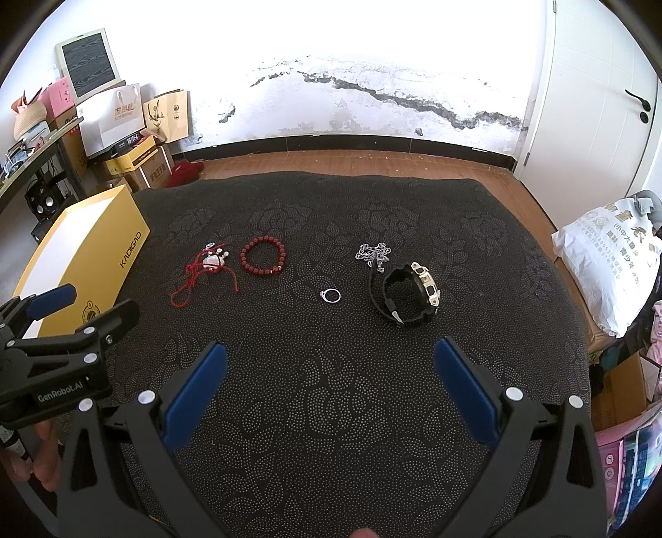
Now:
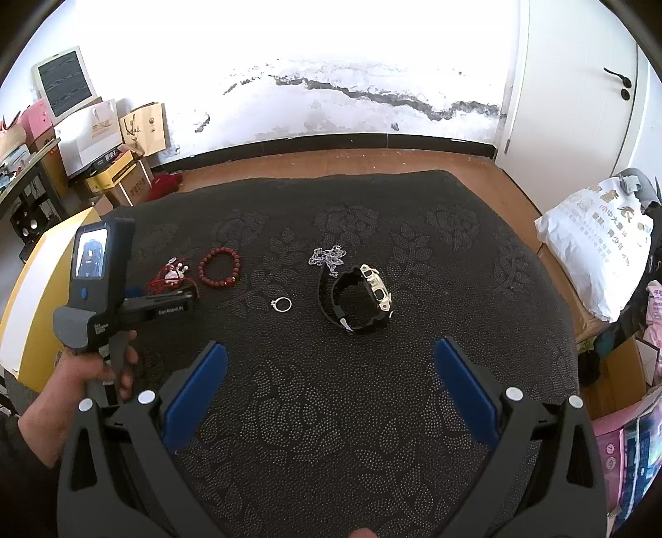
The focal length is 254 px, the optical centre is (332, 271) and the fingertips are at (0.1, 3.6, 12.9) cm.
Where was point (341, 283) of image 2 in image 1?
[390, 278]
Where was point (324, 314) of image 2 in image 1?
[375, 306]
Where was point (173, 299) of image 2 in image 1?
[211, 285]
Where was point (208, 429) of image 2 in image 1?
[251, 418]
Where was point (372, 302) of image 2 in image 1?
[418, 298]
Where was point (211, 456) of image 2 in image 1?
[253, 446]
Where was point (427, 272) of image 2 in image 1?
[464, 274]
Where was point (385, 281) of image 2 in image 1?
[433, 279]
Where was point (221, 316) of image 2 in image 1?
[267, 304]
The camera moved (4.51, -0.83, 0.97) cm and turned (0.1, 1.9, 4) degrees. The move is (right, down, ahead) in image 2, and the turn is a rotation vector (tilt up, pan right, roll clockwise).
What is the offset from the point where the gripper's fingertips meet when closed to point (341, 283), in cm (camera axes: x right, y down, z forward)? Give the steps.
In image 1: (390, 278)
Lens distortion: small
Corrected for the turn = (390, 278) rotated by (-0.1, -1.9, -4) degrees = (382, 275)
Shift in x = 382 − 341 = 41 px
Pixels from centre = 382 − 332 = 50 px
Depth = (focal length × move right − pixels from centre × move ahead) / shift = (254 × 4.51 − 50 × 0.97) / 41 = (1145.54 − 48.5) / 41 = 1097.04 / 41 = 26.8 cm
Right of the camera = (x − centre x) × depth / focal length = (341 − 332) × 26.8 / 254 = 0.9 cm
Down from the camera = (y − centre y) × depth / focal length = (283 − 271) × 26.8 / 254 = 1.3 cm
From the fingertips = (right, down, depth) − fingertips = (0.9, 1.3, 26.8) − (0.1, 3.6, 12.9) = (0.8, -2.3, 13.9) cm
Between the fingers? no
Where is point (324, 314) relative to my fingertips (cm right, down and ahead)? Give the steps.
In image 1: (375, 306)
Lens distortion: small
Corrected for the turn = (375, 306) rotated by (-0.1, -1.9, -4) degrees = (369, 303)
Shift in x = 369 − 324 = 45 px
Pixels from centre = 369 − 332 = 37 px
Depth = (focal length × move right − pixels from centre × move ahead) / shift = (254 × 4.51 − 37 × 0.97) / 45 = (1145.54 − 35.89) / 45 = 1109.65 / 45 = 24.7 cm
Right of the camera = (x − centre x) × depth / focal length = (324 − 332) × 24.7 / 254 = -0.8 cm
Down from the camera = (y − centre y) × depth / focal length = (314 − 271) × 24.7 / 254 = 4.2 cm
From the fingertips = (right, down, depth) − fingertips = (-0.8, 4.2, 24.7) − (0.1, 3.6, 12.9) = (-0.9, 0.6, 11.8) cm
Between the fingers? no
